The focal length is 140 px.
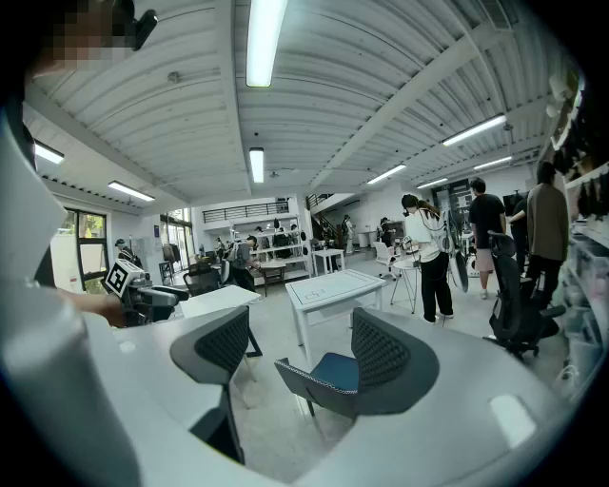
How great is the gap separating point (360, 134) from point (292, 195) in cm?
271.8

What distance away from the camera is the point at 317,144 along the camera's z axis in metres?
2.29

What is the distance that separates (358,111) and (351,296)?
2.30 m

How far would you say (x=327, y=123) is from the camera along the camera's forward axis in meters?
1.76

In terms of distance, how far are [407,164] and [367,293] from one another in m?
3.94

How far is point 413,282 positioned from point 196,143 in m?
4.47

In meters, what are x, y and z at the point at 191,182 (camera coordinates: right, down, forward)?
(-2.511, -1.337, 2.658)

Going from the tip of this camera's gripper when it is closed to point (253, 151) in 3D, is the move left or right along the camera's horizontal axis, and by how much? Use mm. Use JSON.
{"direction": "left", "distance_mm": 661}

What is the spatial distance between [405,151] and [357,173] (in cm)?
145.6

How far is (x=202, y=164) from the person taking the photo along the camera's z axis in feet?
7.06

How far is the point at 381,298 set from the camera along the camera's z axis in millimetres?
1141

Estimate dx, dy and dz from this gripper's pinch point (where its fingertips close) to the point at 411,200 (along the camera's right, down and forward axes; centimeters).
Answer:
(114.6, -48.4, 117.0)

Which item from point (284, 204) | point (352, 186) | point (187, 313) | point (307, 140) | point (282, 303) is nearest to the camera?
point (187, 313)

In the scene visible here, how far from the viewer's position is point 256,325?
196.2cm

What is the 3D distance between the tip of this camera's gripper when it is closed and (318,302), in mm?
953

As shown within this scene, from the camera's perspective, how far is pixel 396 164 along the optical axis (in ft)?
10.40

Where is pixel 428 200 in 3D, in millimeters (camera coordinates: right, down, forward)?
(4844, -1582, 4419)

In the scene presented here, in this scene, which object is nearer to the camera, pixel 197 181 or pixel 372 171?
pixel 197 181

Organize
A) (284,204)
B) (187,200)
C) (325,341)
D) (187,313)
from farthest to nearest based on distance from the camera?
(284,204)
(187,200)
(325,341)
(187,313)

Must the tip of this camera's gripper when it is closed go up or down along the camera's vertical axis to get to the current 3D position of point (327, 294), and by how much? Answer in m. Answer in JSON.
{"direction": "down", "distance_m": 0.365}

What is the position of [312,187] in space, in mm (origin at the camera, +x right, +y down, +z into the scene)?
(296, -1637, 4264)

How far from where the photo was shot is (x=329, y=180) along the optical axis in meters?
4.14

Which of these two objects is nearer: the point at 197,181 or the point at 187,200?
the point at 197,181

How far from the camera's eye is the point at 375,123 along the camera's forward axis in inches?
62.68

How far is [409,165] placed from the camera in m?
3.15

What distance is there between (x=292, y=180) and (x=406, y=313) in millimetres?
3867

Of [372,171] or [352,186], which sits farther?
[352,186]
